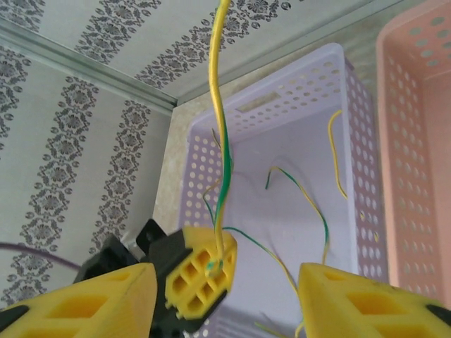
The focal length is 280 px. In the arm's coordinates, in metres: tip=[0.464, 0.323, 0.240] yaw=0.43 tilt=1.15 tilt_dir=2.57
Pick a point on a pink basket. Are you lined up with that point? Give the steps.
Pink basket: pixel (414, 44)
Where the gripper would land, going straight down: (410, 285)
Error right in the image ~ 0.052 m
Error up in the image ~ 0.182 m
Image right, in the arm's axes = (cos(yaw), sin(yaw)) = (cos(0.43), sin(0.43)) = (0.909, 0.417)
Image up, in the arm's axes = (-sin(yaw), cos(yaw)) = (-0.417, 0.909)
Move = error right * image right + error up * image up = 0.052 * (0.909, 0.417) + 0.182 * (-0.417, 0.909) = (-0.029, 0.187) m
Target = tip + move = (0.464, 0.323) + (-0.029, 0.187) = (0.435, 0.510) m
Length of the move = sqrt((-0.029)**2 + 0.187**2) = 0.189 m
Lined up (within 0.02 m)? 0.189 >= 0.02, so no
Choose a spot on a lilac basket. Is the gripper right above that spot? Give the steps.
Lilac basket: pixel (277, 117)
Where the gripper would land, going straight down: (410, 285)
Error right in the image ~ -0.121 m
Error up in the image ~ 0.220 m
Image right, in the arm's axes = (cos(yaw), sin(yaw)) = (cos(0.43), sin(0.43)) = (0.909, 0.417)
Image up, in the arm's axes = (-sin(yaw), cos(yaw)) = (-0.417, 0.909)
Move = error right * image right + error up * image up = -0.121 * (0.909, 0.417) + 0.220 * (-0.417, 0.909) = (-0.202, 0.150) m
Target = tip + move = (0.464, 0.323) + (-0.202, 0.150) = (0.262, 0.473) m
Length of the move = sqrt((-0.202)**2 + 0.150**2) = 0.252 m
Lined up (within 0.02 m)? 0.252 >= 0.02, so no
